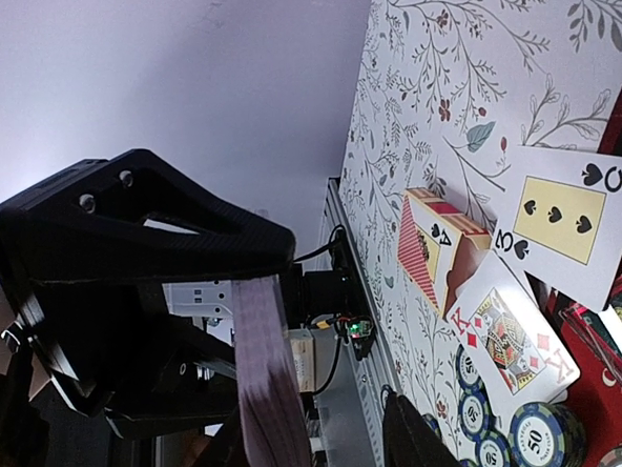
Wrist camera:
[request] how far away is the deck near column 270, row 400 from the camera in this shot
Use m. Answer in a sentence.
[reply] Looking through the camera, the deck near column 270, row 400 is about 0.066m away.
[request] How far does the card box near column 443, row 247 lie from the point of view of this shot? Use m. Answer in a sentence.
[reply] Along the camera's viewing axis, the card box near column 443, row 247 is 0.219m out.
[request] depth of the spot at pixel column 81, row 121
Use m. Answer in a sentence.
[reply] Seen from the camera, the spot at pixel column 81, row 121 lies at a depth of 0.488m.
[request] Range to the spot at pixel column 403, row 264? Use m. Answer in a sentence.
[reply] The camera sees the spot at pixel column 403, row 264 at a depth of 0.288m.
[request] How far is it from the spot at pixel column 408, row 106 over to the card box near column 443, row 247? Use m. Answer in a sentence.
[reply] The straight-line distance between the spot at pixel column 408, row 106 and the card box near column 443, row 247 is 0.158m.
